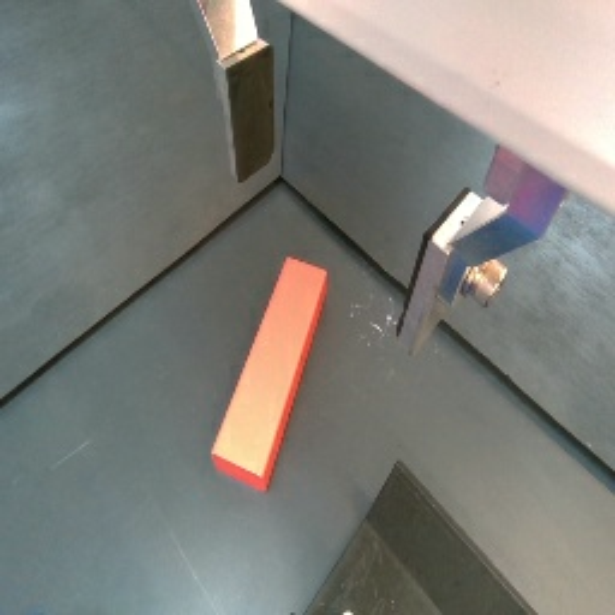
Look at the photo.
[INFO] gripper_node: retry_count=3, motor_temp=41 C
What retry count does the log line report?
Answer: The log line reports a retry count of 3.
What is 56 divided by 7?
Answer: 56 divided by 7 is 8.
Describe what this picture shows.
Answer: A salmon-red rectangular bar lies on a grey surface near a corner between two grey walls, with two gripper fingers reaching in from above.
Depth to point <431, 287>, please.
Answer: 0.111 m
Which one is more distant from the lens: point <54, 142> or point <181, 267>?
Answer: point <181, 267>
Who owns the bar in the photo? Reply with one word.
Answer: Unknown
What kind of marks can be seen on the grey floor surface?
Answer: Pale scratches and white scuffs
